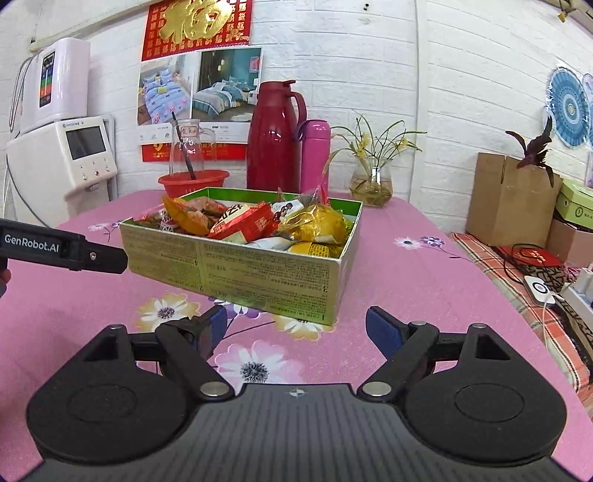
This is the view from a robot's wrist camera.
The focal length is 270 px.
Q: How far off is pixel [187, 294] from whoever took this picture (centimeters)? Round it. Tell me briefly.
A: It's about 29cm away.
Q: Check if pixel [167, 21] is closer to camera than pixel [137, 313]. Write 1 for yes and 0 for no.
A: 0
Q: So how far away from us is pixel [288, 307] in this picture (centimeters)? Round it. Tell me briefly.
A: Depth: 26cm.
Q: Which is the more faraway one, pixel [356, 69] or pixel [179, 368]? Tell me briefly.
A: That would be pixel [356, 69].
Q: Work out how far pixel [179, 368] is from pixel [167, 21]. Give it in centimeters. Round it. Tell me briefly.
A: approx 96cm
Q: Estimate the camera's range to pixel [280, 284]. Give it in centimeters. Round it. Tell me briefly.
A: 25cm from the camera.
